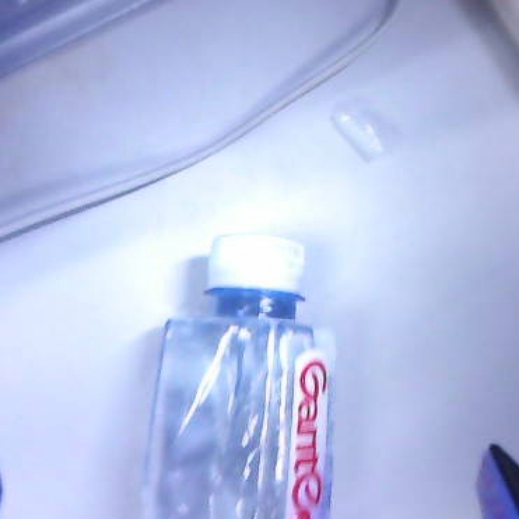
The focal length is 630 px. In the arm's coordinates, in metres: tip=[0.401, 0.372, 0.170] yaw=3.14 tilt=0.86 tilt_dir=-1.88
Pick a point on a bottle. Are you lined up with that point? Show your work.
Bottle: pixel (242, 411)
Going straight down, the gripper lands at: (160, 405)
Offset right in the image ≈ 0.021 m
Offset up in the image ≈ -0.001 m
Image right, in the arm's axes = (cos(yaw), sin(yaw)) = (cos(3.14), sin(3.14)) = (-1.000, 0.002)
Image up, in the arm's axes = (-sin(yaw), cos(yaw)) = (-0.002, -1.000)
Move = offset right × image right + offset up × image up = 0.021 × (-1.000, 0.002) + (-0.001) × (-0.002, -1.000) = (-0.021, 0.001) m
Target = tip + move = (0.401, 0.372) + (-0.021, 0.001) = (0.380, 0.373) m
Length of the move = √((-0.021)² + 0.001²) = 0.021 m
Lined up (within 0.02 m)? 0.021 ≥ 0.02, so no
